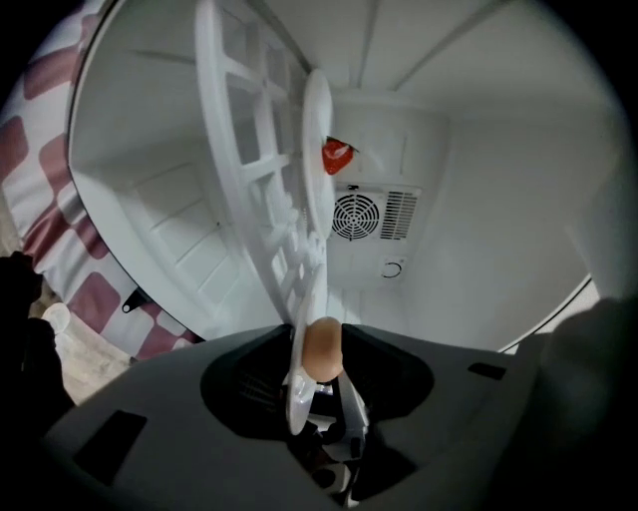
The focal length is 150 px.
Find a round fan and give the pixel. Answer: (x=358, y=216)
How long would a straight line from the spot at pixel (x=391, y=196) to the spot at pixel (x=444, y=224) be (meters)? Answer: 0.086 m
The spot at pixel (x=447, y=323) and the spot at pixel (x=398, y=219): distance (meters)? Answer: 0.167 m
